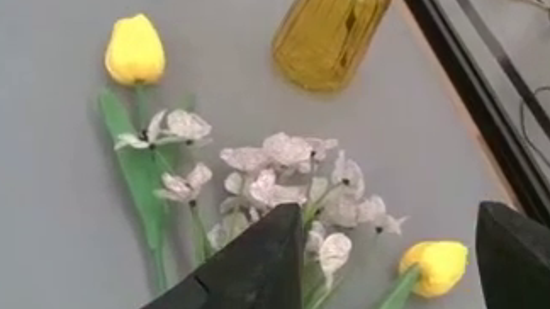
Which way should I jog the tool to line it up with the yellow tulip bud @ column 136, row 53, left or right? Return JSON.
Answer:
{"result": "left"}
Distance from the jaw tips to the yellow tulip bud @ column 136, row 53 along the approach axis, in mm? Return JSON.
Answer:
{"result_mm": 232}
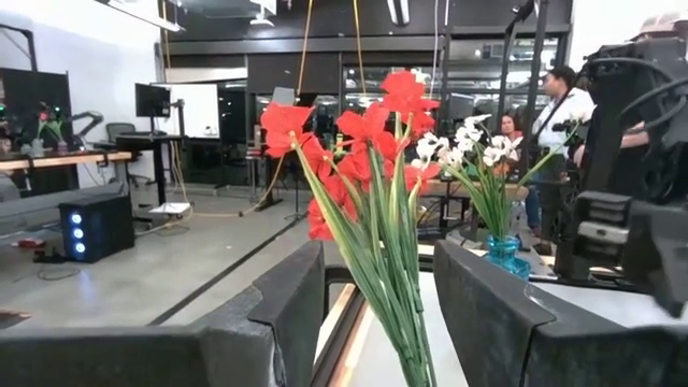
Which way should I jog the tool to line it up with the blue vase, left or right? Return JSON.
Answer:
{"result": "right"}
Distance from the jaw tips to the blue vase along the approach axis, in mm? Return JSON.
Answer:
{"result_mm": 343}
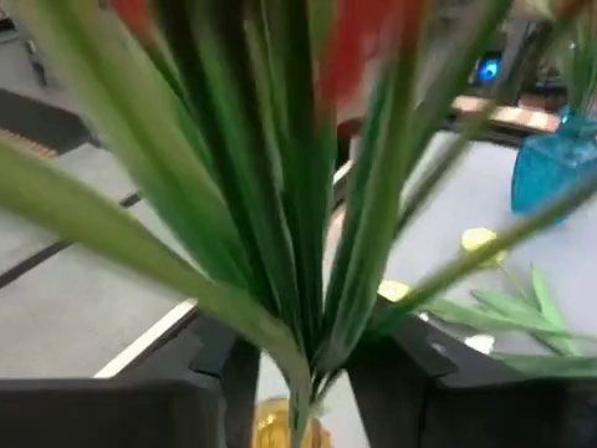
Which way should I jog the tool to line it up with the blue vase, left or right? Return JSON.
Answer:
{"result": "right"}
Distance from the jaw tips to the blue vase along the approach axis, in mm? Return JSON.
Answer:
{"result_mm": 325}
